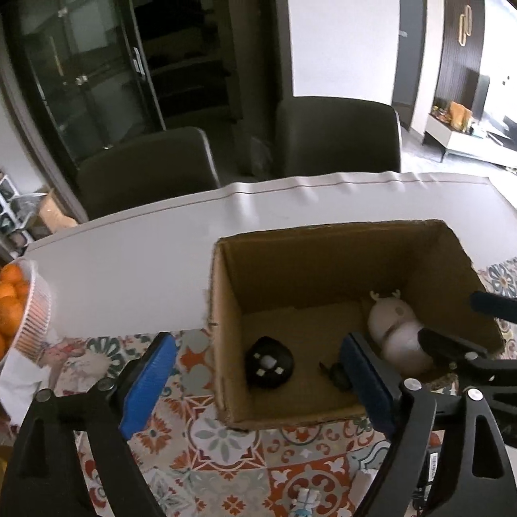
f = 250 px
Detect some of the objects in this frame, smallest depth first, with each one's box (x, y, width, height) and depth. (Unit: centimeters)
1. small black plastic object: [245, 336, 49, 53]; 24.8 cm
2. small black plastic object: [319, 362, 33, 30]; 25.0 cm
3. small white toy: [367, 290, 49, 56]; 25.9 cm
4. brown cardboard box: [209, 220, 294, 210]; 27.2 cm
5. black chair: [77, 127, 143, 92]; 48.2 cm
6. black chair: [276, 97, 125, 80]; 58.2 cm

